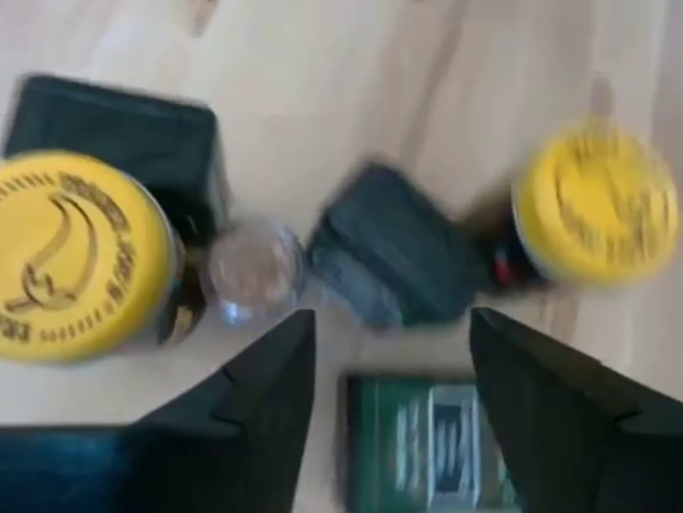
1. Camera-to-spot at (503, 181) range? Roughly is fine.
0.25m
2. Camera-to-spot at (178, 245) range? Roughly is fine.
0.15m
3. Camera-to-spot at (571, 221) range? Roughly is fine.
0.13m
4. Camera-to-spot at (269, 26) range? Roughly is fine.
0.24m
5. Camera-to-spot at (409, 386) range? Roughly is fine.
0.19m
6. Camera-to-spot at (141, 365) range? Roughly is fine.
0.20m
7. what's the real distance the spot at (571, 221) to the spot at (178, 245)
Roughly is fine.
0.12m
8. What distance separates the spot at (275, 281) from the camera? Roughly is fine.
0.16m
